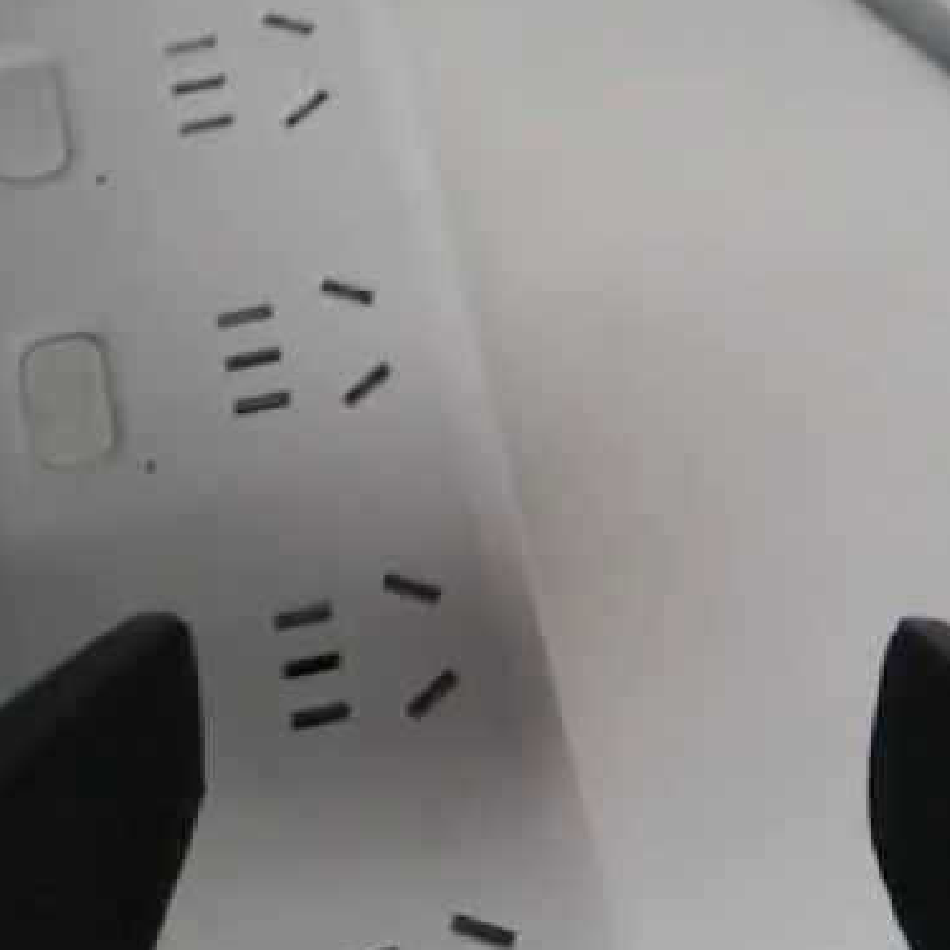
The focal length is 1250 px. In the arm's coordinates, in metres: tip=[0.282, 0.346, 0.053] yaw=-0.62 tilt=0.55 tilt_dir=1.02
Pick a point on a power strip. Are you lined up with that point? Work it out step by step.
Power strip: at (221, 404)
Spot straight below the gripper: (538, 749)
Offset right in the picture ~ -0.043 m
Offset up in the picture ~ 0.044 m
Picture right, in the arm's axes = (cos(yaw), sin(yaw)) = (cos(-0.62), sin(-0.62)) = (0.814, -0.581)
Picture up, in the arm's axes = (-sin(yaw), cos(yaw)) = (0.581, 0.814)
Move = offset right * picture right + offset up * picture up = -0.043 * (0.814, -0.581) + 0.044 * (0.581, 0.814) = (-0.009, 0.061) m
Goal = tip + move = (0.282, 0.346) + (-0.009, 0.061) = (0.273, 0.407) m
Distance to move = sqrt((-0.009)**2 + 0.061**2) = 0.062 m
Lined up (within 0.02 m)? 0.062 >= 0.02, so no
